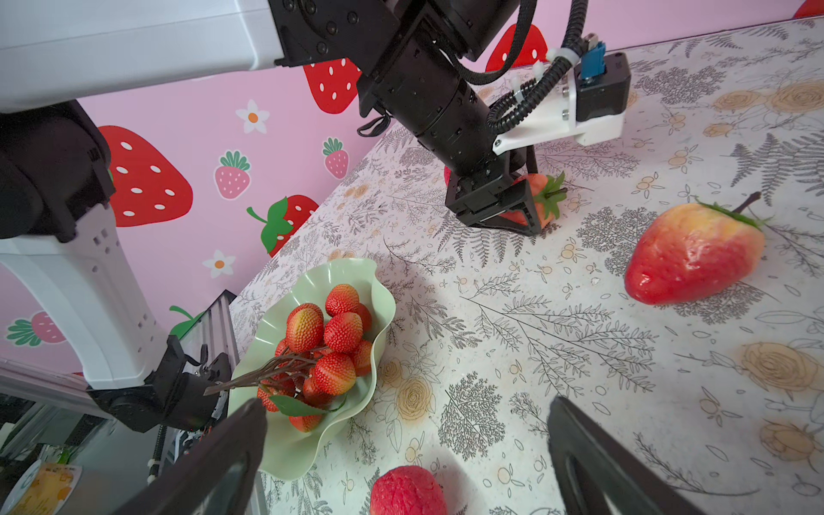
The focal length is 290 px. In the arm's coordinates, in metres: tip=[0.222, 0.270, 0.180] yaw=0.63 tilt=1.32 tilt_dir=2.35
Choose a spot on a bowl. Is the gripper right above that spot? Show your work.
Bowl: pixel (290, 447)
Where the gripper would land: (529, 497)
Offset right in the picture ~ -0.206 m
Offset up in the picture ~ 0.048 m
Picture right, in the arm's axes = (cos(yaw), sin(yaw)) = (cos(0.63), sin(0.63)) = (0.808, 0.589)
Picture up, in the arm's axes = (-sin(yaw), cos(yaw)) = (-0.589, 0.808)
Move = offset right * picture right + offset up * picture up = -0.206 * (0.808, 0.589) + 0.048 * (-0.589, 0.808) = (-0.195, -0.083) m
New position = tip + move = (0.222, 0.270) + (-0.195, -0.083) = (0.027, 0.187) m
Distance to move = sqrt((-0.195)**2 + (-0.083)**2) = 0.212 m
Lined up (within 0.02 m)? 0.212 >= 0.02, so no
